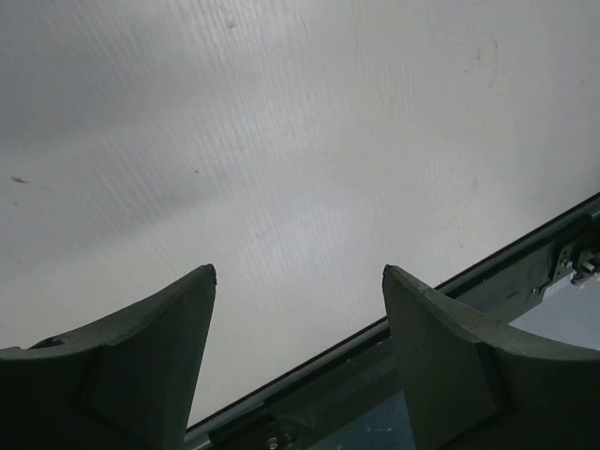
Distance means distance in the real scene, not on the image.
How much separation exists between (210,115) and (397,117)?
5.22 inches

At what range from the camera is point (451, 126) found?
0.949 feet

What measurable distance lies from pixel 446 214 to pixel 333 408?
0.871ft

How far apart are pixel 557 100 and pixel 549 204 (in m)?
0.14

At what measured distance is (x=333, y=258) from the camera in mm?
309

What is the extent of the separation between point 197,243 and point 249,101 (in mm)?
98

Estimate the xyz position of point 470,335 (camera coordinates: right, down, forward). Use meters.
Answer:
(0.036, 0.022, 0.078)

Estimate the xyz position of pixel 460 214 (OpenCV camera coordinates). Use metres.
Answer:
(0.153, -0.016, 0.354)

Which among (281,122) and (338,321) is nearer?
(281,122)

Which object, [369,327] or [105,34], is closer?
[105,34]

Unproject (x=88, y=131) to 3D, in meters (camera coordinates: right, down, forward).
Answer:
(-0.108, -0.050, 0.184)

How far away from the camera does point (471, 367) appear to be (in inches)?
2.91

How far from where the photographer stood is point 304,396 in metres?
0.40

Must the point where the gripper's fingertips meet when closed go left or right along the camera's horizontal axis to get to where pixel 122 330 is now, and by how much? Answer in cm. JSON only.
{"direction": "left", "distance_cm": 3.9}

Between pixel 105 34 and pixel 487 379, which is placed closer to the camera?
pixel 487 379

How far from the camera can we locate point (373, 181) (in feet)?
0.93

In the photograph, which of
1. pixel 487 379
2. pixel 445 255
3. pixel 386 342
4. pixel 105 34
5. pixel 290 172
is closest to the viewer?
pixel 487 379

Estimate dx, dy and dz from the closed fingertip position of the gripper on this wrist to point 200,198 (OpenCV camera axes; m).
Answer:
(-0.062, -0.037, 0.080)

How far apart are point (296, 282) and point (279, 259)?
0.108ft

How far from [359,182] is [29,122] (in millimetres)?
203

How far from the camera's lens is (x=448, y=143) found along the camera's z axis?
11.71 inches

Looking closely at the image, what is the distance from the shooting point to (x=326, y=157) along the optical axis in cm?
25.4

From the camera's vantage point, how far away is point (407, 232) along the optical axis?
0.33 meters

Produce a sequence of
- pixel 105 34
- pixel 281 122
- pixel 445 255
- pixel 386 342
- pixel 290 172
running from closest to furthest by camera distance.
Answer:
pixel 105 34, pixel 281 122, pixel 290 172, pixel 445 255, pixel 386 342

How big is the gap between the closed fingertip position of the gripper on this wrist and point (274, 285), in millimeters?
150

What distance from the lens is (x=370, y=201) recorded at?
29.3 centimetres

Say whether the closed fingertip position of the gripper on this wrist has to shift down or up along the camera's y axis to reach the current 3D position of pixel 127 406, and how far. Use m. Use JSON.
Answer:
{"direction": "down", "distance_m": 0.020}
